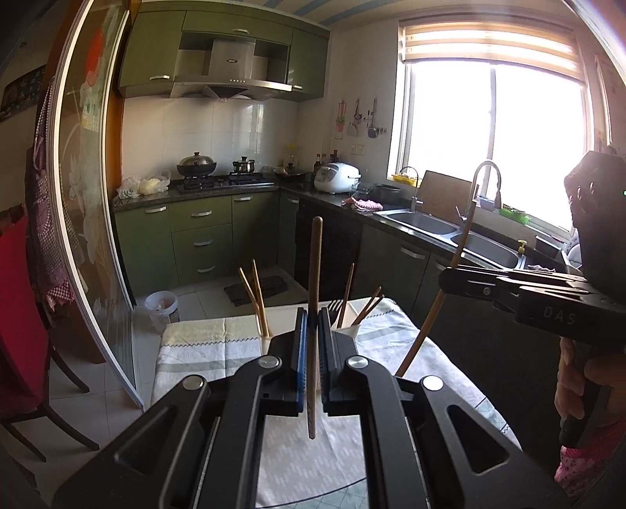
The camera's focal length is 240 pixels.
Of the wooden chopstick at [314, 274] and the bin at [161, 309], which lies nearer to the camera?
The wooden chopstick

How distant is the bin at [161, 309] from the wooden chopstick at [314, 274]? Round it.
1.5 meters

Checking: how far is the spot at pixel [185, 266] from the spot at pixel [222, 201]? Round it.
0.6 meters

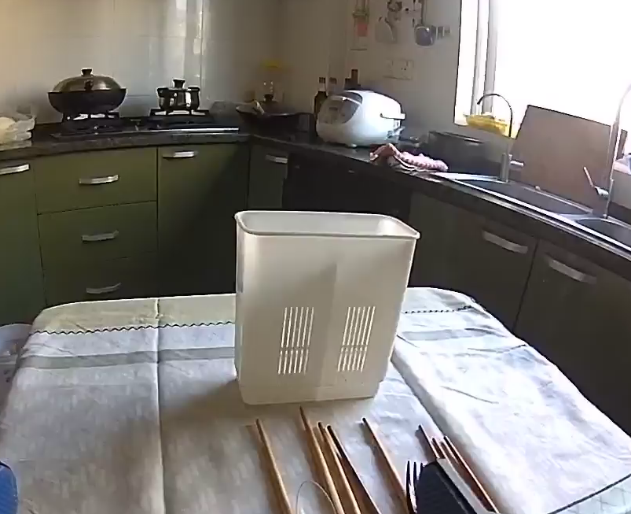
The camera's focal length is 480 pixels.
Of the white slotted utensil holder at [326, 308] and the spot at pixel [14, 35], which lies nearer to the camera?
The white slotted utensil holder at [326, 308]

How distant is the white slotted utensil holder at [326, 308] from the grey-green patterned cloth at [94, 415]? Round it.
0.2 meters

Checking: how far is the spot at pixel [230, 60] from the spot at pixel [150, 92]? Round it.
0.5 meters

